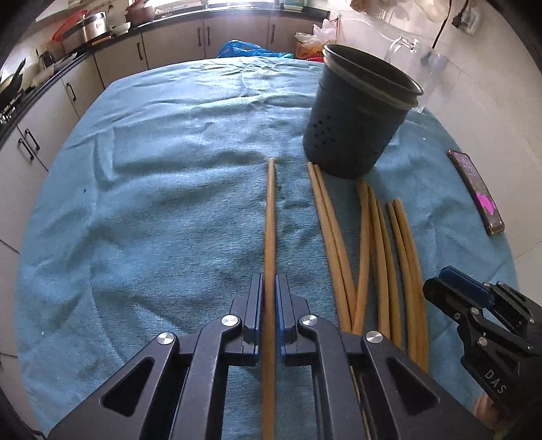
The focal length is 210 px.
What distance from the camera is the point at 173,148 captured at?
17.7 centimetres

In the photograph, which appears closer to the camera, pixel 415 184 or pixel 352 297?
pixel 352 297

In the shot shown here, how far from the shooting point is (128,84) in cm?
26.3

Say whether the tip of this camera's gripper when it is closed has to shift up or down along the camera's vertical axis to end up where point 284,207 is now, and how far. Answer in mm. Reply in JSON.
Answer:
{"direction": "up", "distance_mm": 48}

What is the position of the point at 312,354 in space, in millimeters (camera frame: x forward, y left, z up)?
(66, -16, -48)

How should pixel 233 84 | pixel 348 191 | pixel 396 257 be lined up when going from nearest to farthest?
pixel 396 257
pixel 348 191
pixel 233 84

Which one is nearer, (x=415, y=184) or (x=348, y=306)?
(x=348, y=306)

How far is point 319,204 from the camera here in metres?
0.16

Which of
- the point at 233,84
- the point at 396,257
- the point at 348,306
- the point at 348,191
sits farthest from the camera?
the point at 233,84

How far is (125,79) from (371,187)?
505 mm

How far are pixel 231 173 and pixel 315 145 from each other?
0.07 meters

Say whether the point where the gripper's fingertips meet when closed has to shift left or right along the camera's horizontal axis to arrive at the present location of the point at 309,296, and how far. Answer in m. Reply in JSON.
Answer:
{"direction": "right", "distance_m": 0.025}

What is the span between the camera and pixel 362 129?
5.06 inches

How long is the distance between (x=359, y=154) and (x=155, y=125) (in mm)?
216

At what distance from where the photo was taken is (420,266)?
0.14 metres

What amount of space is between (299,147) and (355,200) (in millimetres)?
74

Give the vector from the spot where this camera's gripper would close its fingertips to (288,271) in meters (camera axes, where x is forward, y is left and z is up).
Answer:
(0.002, -0.013, 0.005)

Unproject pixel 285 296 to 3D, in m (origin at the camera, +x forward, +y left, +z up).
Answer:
(0.095, -0.007, -0.034)

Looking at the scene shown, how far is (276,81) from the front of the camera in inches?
10.61

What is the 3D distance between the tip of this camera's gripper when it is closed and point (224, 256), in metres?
0.03

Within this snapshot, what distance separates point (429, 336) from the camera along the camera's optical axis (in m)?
0.11

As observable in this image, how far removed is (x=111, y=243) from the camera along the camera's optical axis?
0.413ft

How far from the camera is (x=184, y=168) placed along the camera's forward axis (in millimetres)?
166

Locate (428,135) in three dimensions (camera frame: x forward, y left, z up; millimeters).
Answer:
(260, -277, 157)

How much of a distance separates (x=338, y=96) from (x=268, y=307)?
145mm

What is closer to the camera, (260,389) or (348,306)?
(260,389)

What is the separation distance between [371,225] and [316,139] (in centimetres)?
8.5
